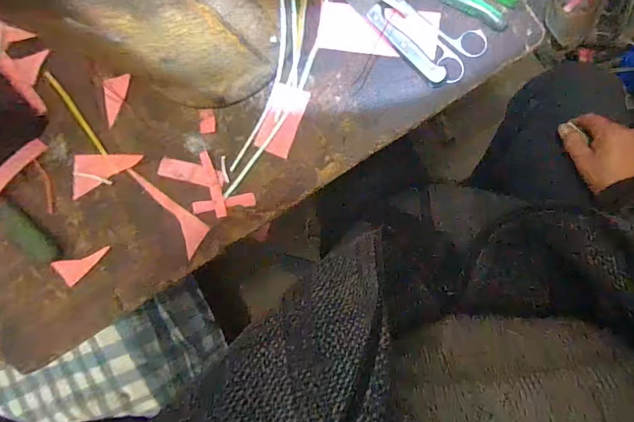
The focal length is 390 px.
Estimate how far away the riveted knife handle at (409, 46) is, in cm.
42.5
